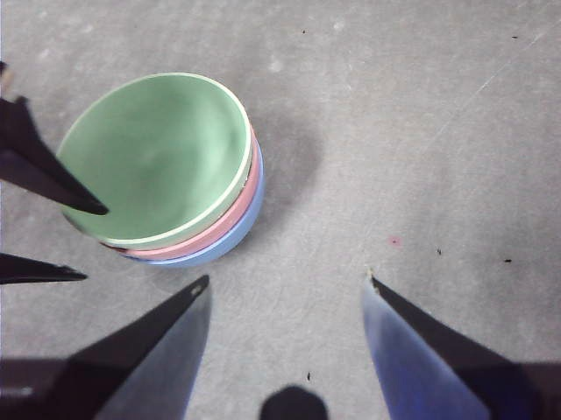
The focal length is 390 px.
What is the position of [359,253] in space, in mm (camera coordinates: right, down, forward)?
(63, 39, 344)

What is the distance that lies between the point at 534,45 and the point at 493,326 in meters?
0.291

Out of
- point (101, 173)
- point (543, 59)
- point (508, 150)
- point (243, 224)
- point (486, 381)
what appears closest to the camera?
point (486, 381)

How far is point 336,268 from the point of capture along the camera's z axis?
342 millimetres

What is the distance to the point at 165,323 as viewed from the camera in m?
0.094

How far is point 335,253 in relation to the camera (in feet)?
1.140

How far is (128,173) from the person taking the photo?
35.2cm

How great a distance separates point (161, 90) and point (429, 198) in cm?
24.8

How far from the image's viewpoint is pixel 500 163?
0.356 m

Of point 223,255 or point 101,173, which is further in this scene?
point 223,255

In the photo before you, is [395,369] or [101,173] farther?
[101,173]

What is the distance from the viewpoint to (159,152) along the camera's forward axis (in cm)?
36.7

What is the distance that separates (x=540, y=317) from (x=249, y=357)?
0.227 meters

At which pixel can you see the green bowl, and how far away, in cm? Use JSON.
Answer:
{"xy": [153, 158], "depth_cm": 36.6}

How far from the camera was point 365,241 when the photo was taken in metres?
0.347

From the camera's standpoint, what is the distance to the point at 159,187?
0.368 metres

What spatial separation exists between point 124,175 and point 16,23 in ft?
1.307

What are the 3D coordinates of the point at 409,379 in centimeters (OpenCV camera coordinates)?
(2.9, 4.1, 9.5)
